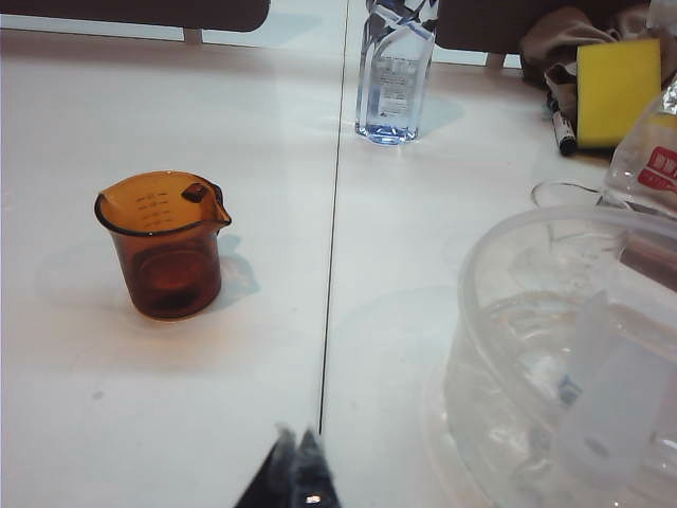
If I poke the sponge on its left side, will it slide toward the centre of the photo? No.
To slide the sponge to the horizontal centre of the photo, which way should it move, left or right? Left.
